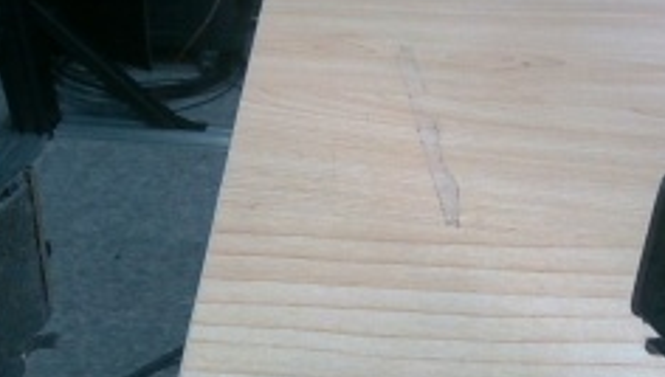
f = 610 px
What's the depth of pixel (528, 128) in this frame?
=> 27.4 centimeters.
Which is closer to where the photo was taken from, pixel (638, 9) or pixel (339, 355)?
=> Pixel (339, 355).
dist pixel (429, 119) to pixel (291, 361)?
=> 14.3 centimeters.
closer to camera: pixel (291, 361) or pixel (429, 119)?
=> Pixel (291, 361).
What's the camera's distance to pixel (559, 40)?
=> 35.4 centimeters.
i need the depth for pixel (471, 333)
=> 17.7 centimeters.
